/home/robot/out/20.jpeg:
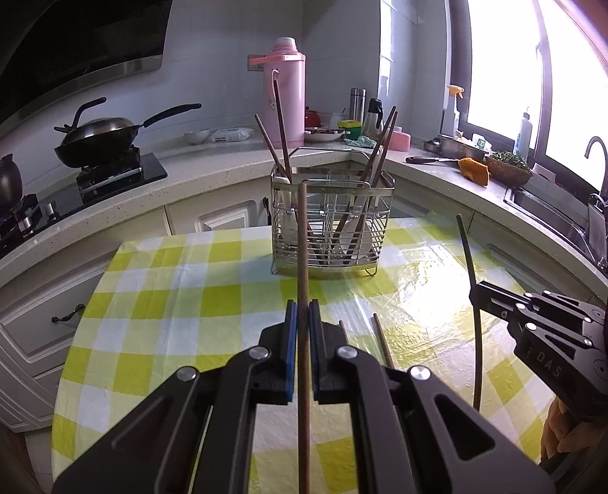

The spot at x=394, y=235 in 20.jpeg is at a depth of 18.3 inches.
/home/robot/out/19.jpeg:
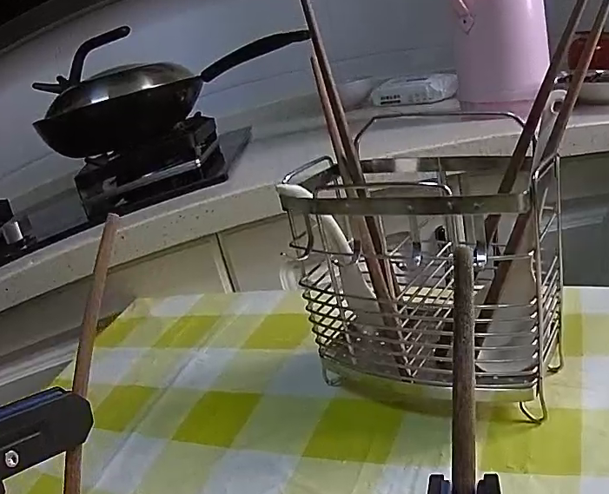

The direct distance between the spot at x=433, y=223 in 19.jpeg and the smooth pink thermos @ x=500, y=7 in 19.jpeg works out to 19.4 inches.
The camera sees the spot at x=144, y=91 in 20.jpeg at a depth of 25.0 inches.
